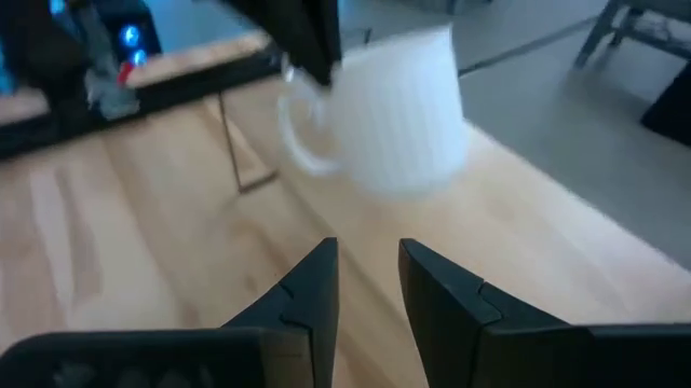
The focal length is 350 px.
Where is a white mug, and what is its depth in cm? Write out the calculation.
Location: (390, 111)
Opposite edges: (359, 48), (383, 194)
Apparent span = √((383 - 359)² + (194 - 48)²) = 148 px
Real span ≈ 8.4 cm
Distance = focal length × real span / apparent span = 350 × 8.4 / 148 = 19.9 cm
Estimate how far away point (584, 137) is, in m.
1.947
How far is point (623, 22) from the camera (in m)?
2.348
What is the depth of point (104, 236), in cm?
41.8
